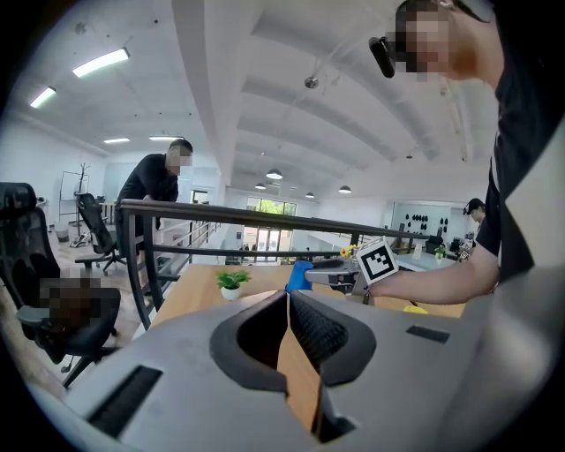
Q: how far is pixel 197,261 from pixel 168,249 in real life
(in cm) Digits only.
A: 170.5
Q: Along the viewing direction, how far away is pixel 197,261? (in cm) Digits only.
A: 197.3
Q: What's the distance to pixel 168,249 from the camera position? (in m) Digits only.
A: 0.579
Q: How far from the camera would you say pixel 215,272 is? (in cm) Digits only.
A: 51.0
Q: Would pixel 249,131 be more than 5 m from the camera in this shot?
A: No.
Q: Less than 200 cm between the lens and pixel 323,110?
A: No.
